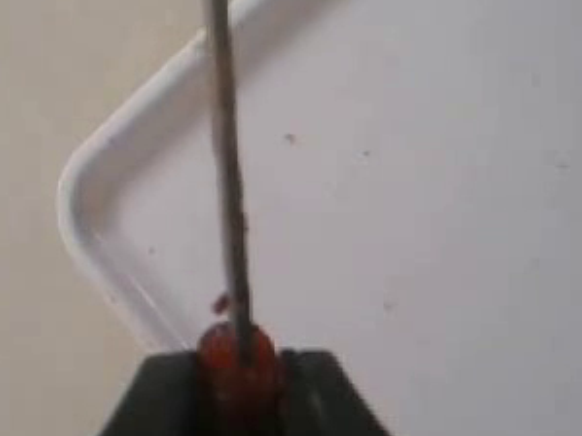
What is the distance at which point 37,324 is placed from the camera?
1.154ft

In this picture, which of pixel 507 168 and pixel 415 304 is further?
pixel 415 304

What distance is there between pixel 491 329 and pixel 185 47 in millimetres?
125

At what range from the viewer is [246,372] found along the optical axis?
10.9 cm

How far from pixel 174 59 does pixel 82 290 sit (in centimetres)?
9.8

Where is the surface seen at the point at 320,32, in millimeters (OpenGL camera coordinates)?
(9, 54, -279)

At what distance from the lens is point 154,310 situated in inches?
12.99

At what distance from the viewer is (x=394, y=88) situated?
27.8cm

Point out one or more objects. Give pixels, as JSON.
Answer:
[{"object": "skewer", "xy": [218, 96]}]

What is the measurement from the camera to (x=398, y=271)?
0.296 metres

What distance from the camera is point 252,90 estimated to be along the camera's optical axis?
0.292 metres

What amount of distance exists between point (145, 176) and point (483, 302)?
115mm

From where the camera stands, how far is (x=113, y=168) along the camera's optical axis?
31.4 cm

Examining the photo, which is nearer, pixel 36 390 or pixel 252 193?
pixel 252 193

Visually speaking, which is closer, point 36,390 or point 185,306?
point 185,306

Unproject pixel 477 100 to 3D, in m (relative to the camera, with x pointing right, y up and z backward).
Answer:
(0.052, 0.033, -0.271)

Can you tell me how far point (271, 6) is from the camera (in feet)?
0.914
